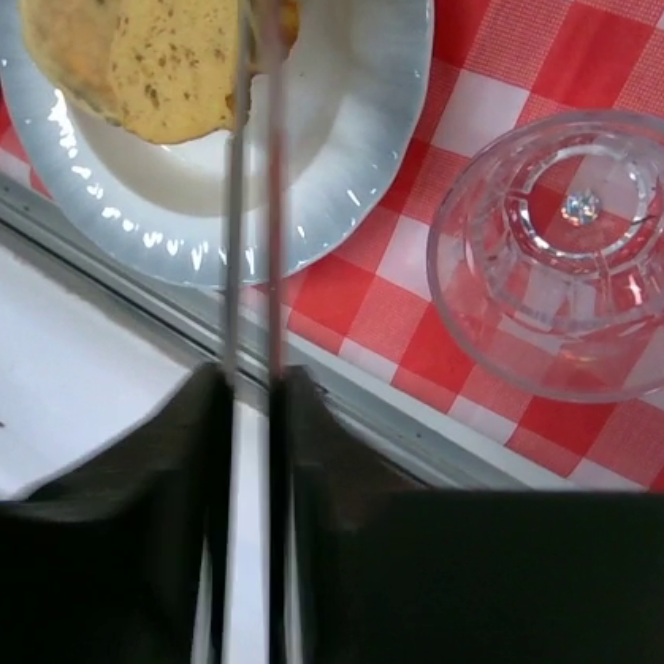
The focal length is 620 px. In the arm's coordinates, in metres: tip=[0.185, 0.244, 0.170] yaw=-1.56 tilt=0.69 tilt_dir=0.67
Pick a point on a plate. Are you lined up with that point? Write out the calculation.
Plate: pixel (366, 97)
Going straight down, the gripper lands at: (418, 241)
Gap right in the image ≈ -0.017 m
Gap up in the image ≈ 0.060 m
Image right, in the arm's axes = (cos(yaw), sin(yaw)) = (cos(-1.56), sin(-1.56)) = (0.011, -1.000)
Image up, in the arm's axes = (-sin(yaw), cos(yaw)) = (1.000, 0.011)
Move = gap right × image right + gap up × image up = -0.017 × (0.011, -1.000) + 0.060 × (1.000, 0.011) = (0.060, 0.018) m
Target = tip + move = (0.185, 0.244) + (0.060, 0.018) = (0.245, 0.262) m
Distance to move = √(0.060² + 0.018²) = 0.063 m
Lined up (within 0.02 m)? 0.063 ≥ 0.02, so no
